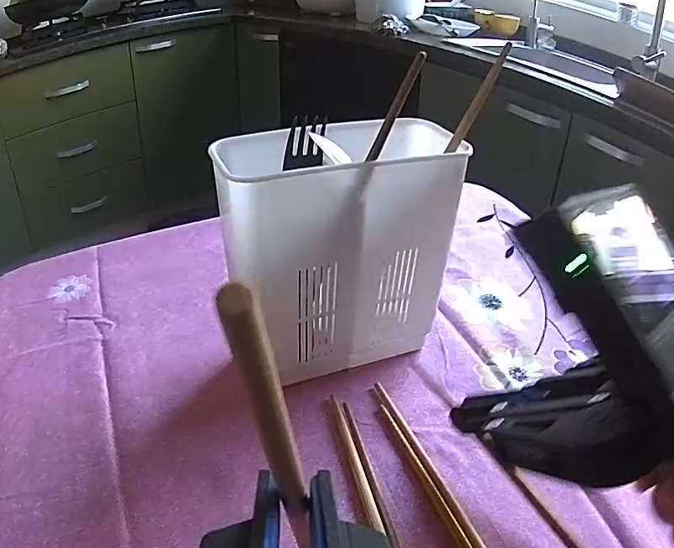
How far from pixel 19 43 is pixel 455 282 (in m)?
1.815

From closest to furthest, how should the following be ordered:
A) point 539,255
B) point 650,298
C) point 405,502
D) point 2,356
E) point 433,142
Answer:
point 650,298, point 539,255, point 405,502, point 433,142, point 2,356

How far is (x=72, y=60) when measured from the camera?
4.640 feet

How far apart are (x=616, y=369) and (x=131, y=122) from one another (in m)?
1.790

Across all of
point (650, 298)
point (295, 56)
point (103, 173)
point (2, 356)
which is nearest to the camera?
point (650, 298)

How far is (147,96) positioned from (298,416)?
64.26 inches

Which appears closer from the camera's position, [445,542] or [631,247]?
[631,247]

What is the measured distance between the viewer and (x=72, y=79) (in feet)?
4.731

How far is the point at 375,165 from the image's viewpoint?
0.875ft

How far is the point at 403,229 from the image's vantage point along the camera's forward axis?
301 millimetres

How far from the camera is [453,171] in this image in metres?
0.289

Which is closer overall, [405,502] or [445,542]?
[445,542]

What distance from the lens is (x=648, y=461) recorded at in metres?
0.152

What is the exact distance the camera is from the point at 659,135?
2.464 ft

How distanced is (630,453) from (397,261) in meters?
0.187

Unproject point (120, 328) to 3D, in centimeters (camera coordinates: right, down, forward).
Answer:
(-17.4, 4.0, 38.7)

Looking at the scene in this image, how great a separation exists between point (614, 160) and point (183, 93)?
143.4 centimetres

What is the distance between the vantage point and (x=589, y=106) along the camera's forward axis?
33.43 inches

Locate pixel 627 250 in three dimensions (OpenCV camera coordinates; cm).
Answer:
(11.0, -1.3, 17.4)

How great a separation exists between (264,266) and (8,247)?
5.591 feet

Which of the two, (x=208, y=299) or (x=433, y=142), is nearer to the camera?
(x=433, y=142)

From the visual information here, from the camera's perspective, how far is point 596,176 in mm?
890

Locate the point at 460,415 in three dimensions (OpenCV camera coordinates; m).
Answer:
(0.073, 0.080, 0.285)
